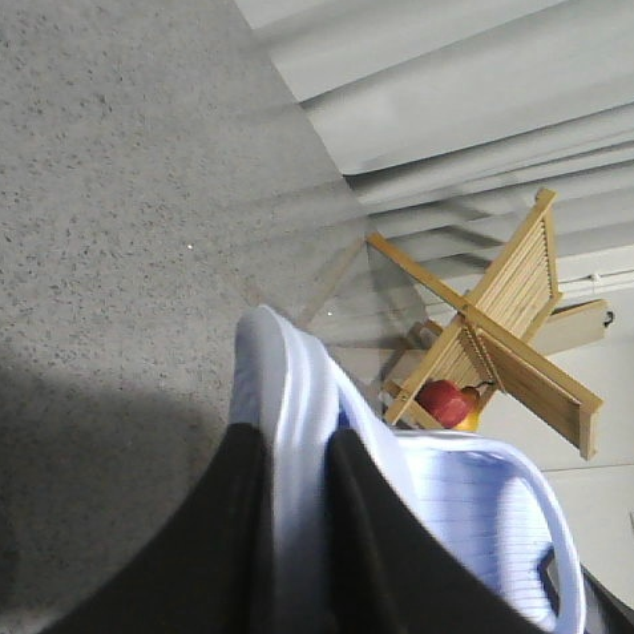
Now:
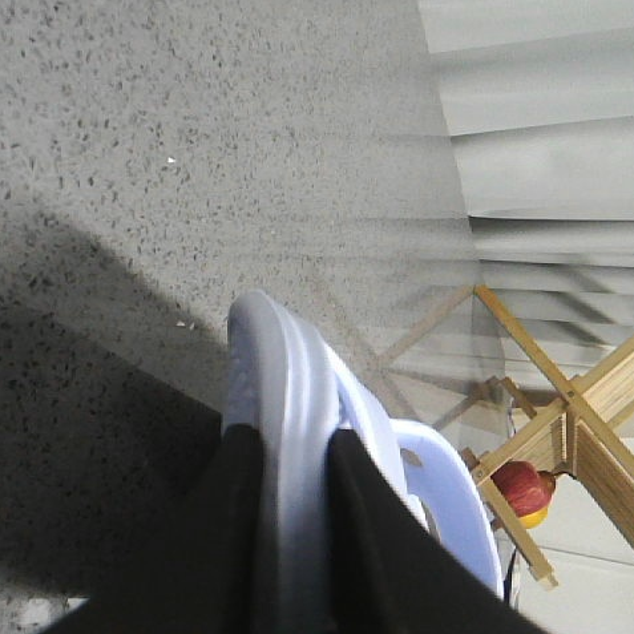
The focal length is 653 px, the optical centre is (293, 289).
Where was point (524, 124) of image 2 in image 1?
[356, 76]
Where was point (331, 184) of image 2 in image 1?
[163, 144]
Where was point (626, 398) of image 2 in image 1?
[531, 308]
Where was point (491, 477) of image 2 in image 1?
[414, 399]
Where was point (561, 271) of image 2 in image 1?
[443, 207]
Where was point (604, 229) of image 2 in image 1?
[462, 158]
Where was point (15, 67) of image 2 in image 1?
out of view
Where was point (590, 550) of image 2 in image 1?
[550, 464]
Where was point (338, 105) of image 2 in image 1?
[153, 77]
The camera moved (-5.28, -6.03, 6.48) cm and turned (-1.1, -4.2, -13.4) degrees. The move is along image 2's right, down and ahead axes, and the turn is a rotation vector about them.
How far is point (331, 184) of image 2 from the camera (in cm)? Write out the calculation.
In image 1: (163, 144)
Lens distortion: small
Without the rotation = (163, 144) rotated by (1.1, 4.2, 13.4) degrees = (249, 112)
Disparity in x = 249 - 331 = -82 px
Pixels from centre = 249 - 293 = -44 px
Depth = (focal length · move right - pixels from centre · move ahead) / disparity = (653 · (-5.28) - (-44) · 6.48) / (-82) = (-3447.84 - (-285.12)) / (-82) = -3162.72 / (-82) = 38.6 cm
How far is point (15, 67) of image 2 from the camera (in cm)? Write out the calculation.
In image 1: out of view, so can't triangulate
Depth ≈ 17.5 cm
